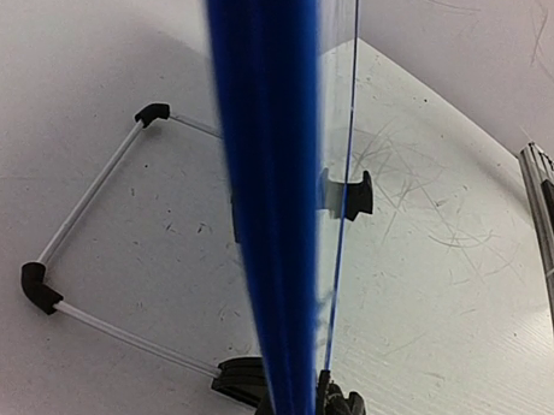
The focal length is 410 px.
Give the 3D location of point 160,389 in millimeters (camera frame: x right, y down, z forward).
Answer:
(-53, 82, 168)

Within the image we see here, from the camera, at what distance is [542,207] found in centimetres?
48.3

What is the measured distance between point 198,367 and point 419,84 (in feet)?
1.75

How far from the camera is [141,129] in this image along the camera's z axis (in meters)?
0.27

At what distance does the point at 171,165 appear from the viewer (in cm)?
25.7

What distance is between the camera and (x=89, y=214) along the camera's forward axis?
0.21 metres

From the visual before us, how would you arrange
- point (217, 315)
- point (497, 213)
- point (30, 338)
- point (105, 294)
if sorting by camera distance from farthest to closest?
point (497, 213), point (217, 315), point (105, 294), point (30, 338)

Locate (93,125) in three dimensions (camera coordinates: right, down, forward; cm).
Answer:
(-12.1, -5.2, 24.7)

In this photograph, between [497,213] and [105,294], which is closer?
[105,294]

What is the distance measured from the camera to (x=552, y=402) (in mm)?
266

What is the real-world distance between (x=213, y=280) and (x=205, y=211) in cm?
4.8

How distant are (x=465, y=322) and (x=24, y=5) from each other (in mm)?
459

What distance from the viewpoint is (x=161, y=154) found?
259 mm

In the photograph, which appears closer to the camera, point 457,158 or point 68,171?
point 68,171

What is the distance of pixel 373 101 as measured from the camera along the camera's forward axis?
0.46m

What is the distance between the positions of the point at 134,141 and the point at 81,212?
68 millimetres

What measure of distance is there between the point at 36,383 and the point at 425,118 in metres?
0.50

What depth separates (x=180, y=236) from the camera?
22.7 centimetres

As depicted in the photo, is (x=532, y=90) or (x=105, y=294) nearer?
(x=105, y=294)

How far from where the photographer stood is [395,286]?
27.7 cm

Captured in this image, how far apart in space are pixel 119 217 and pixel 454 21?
1.881ft

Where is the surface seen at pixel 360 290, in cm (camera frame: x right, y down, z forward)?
(5.4, 5.4, 26.0)

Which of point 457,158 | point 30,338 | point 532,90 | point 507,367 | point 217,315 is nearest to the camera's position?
point 30,338
